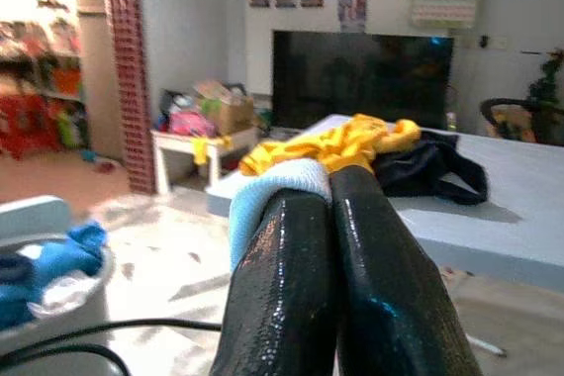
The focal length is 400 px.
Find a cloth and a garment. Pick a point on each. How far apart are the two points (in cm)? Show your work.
Cloth: pixel (354, 142), depth ≈ 80.1 cm
Garment: pixel (412, 172), depth ≈ 76.2 cm
Gap across the image ≈ 12.1 cm
Depth gap = 80.1 − 76.2 = 3.9 cm
Distance = √(gap across the image² + depth gap²) = √(12.1² + 3.9²) = 12.7 cm
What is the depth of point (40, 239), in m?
0.865
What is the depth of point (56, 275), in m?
0.739
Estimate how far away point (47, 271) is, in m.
0.725
